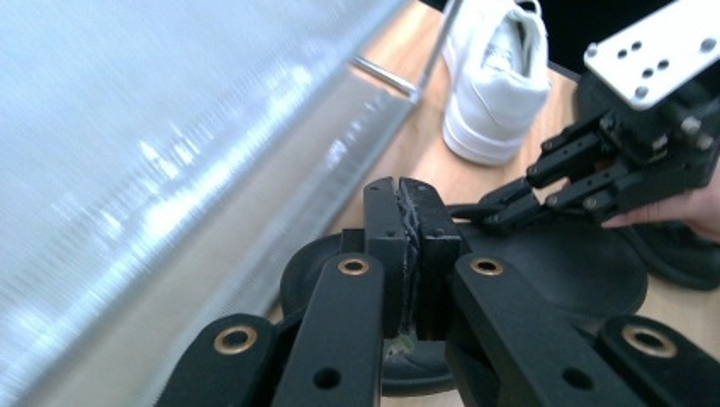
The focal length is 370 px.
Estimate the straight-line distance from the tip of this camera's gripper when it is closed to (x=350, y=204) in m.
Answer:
0.230

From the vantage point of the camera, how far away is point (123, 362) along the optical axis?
0.246 m

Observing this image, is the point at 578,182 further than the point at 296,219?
No

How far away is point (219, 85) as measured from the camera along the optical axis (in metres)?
0.137

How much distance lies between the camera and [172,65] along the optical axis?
13.7 centimetres

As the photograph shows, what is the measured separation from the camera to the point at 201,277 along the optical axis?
0.282 metres

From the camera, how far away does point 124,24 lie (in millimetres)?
140

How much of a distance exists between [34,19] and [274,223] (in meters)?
0.204

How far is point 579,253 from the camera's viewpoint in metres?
0.274

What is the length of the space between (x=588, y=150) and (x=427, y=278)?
8.77 inches

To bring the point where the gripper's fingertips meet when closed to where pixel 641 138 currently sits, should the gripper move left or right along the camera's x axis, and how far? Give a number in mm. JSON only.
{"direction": "right", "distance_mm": 153}

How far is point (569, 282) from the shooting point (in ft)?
0.855

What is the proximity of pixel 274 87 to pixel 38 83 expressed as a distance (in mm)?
77

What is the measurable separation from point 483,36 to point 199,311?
34.4cm

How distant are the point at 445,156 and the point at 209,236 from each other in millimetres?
243

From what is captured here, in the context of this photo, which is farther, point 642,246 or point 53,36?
point 642,246

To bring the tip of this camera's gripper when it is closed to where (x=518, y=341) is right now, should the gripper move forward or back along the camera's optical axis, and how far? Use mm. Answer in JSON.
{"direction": "back", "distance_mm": 58}

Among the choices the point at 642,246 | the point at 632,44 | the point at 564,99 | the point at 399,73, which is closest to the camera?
the point at 632,44

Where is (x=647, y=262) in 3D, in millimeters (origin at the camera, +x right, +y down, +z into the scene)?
(278, 57, 354)

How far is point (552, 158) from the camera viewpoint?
0.260 metres

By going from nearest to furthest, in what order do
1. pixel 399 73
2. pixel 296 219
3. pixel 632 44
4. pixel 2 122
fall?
pixel 2 122 → pixel 632 44 → pixel 296 219 → pixel 399 73

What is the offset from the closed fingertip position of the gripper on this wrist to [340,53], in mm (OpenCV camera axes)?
(-18, -61, 32)

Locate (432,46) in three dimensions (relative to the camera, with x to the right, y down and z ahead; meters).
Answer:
(0.092, -0.201, 0.470)

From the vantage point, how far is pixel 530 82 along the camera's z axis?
316mm

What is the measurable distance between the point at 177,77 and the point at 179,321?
0.195m

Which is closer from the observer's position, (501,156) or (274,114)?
(274,114)

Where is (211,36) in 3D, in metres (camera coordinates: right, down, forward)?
(-0.060, -0.067, 0.147)
